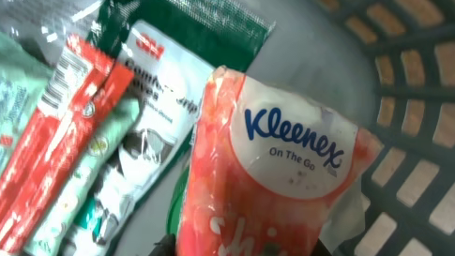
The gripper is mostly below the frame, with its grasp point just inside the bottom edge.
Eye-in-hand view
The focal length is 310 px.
**In the end effector frame, what up/down move lines me up with the thin red coffee sachet at (91, 80) (inches)?**
1.3 in up

**gripper to the thin red coffee sachet at (91, 80): go left or go right?**
left

**What's the remaining forward stroke to the thin red coffee sachet at (91, 80) (inches)?**
2.9 in

